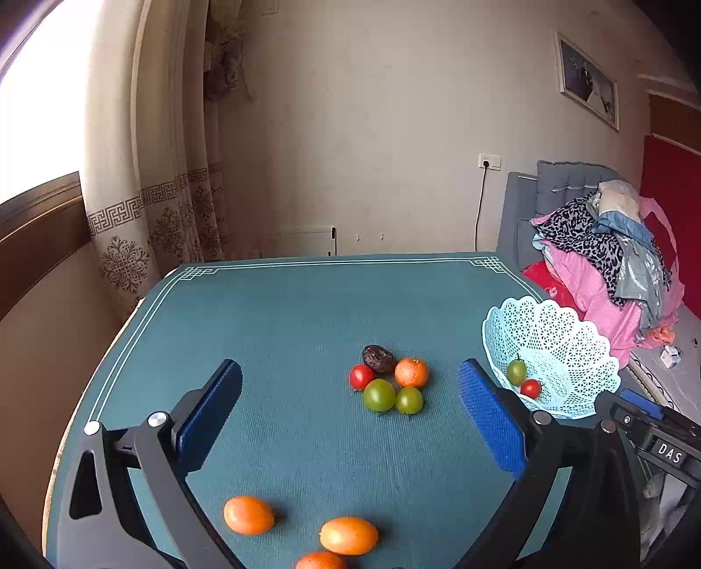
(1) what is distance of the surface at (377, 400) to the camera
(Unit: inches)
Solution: The depth is 10.1 inches.
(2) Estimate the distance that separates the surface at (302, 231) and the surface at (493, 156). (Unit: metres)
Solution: ~1.284 metres
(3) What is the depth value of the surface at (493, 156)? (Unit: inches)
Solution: That's 53.9 inches.
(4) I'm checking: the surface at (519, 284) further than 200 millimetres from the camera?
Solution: yes
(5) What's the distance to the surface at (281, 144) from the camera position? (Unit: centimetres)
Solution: 122.1 centimetres from the camera.
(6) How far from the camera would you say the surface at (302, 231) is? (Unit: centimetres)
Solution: Around 148.1 centimetres.
